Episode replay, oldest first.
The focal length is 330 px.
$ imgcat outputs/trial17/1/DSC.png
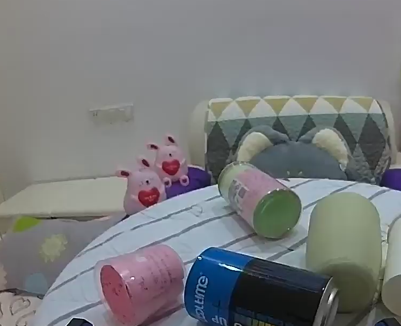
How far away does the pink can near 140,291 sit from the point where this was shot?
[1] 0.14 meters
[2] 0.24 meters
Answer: 2
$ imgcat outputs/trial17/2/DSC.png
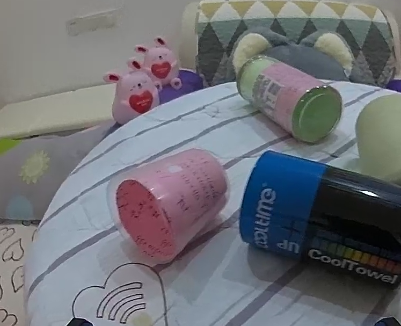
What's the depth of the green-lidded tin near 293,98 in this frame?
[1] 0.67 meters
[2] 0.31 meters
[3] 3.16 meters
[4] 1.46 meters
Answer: 2
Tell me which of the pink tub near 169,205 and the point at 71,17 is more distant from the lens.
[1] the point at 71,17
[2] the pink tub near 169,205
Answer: 1
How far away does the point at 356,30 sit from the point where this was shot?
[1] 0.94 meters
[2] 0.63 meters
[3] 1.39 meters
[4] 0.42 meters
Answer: 1
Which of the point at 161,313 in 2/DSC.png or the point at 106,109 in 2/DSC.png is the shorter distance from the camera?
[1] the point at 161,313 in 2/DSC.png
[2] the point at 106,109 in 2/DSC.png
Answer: 1
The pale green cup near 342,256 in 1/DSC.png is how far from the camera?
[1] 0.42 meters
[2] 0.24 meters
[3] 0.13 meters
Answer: 2
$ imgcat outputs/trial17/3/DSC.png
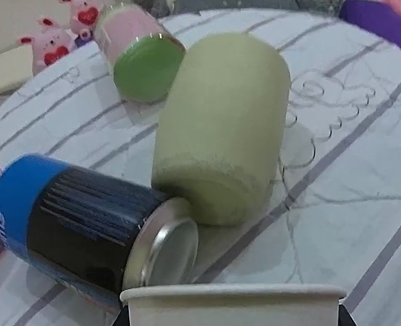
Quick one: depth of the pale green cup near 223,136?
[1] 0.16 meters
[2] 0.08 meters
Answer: 1
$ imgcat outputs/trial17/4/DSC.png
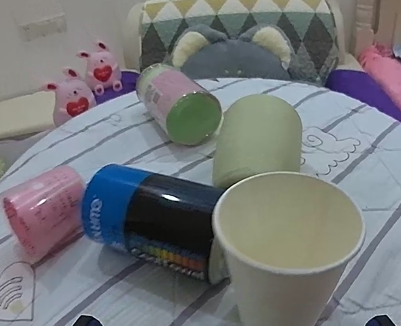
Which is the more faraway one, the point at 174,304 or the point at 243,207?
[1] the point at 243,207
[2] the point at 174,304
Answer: 2
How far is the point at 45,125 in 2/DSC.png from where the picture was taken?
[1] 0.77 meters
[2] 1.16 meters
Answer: 2
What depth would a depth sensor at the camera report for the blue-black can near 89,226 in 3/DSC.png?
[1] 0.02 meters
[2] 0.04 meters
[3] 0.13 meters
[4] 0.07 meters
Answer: 3
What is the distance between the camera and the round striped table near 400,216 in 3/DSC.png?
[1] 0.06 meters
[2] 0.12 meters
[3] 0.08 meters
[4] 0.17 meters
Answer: 4
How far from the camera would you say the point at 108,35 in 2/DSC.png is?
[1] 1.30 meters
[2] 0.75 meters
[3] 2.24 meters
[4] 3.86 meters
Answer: 1
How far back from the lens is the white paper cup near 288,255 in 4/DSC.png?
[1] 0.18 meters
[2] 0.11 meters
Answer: 1
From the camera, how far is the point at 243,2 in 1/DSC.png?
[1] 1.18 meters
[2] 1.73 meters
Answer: 1
